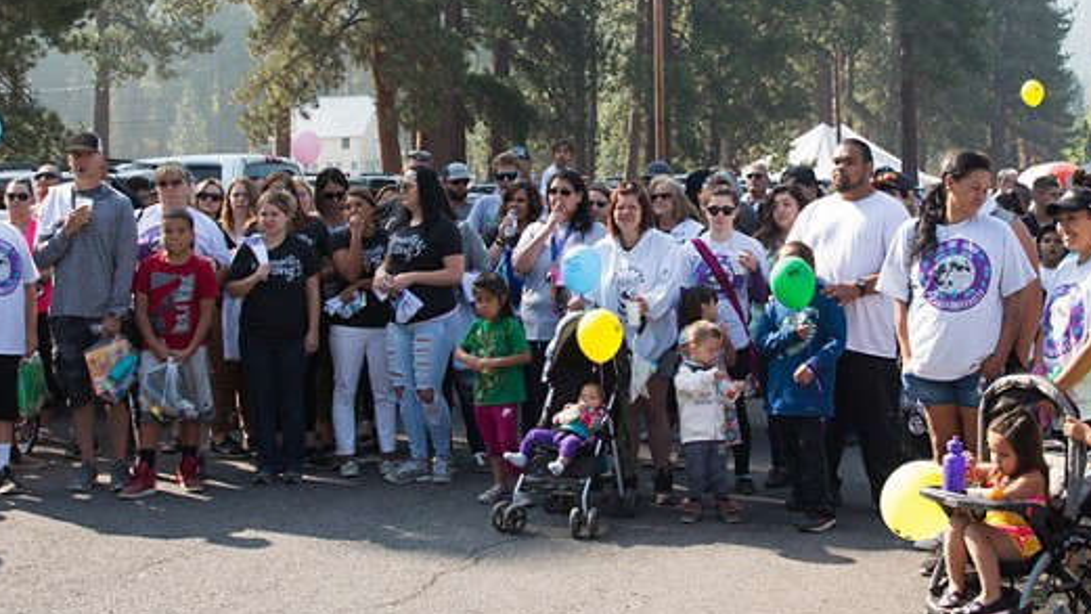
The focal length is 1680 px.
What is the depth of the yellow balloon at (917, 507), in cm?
655.9
